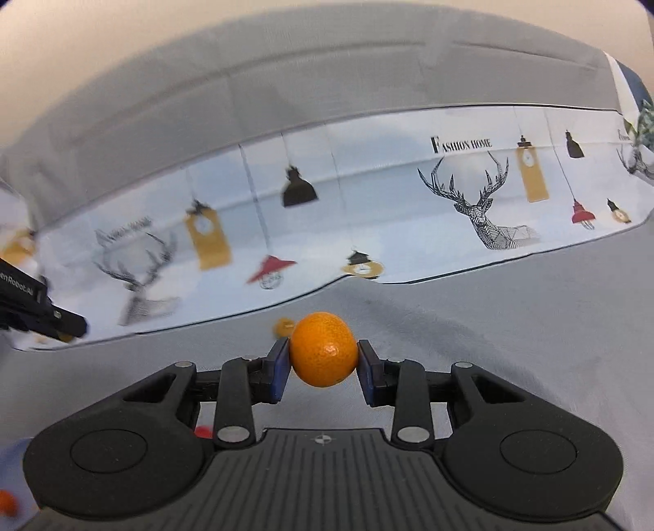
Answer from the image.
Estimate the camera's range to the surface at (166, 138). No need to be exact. That's 41 centimeters.
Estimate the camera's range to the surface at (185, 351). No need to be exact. That's 35 centimeters.
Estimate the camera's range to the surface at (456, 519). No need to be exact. That's 3 centimeters.
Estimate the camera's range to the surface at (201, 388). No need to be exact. That's 9 centimeters.
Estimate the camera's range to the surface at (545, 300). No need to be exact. That's 31 centimeters.
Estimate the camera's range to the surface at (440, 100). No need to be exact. That's 43 centimeters.
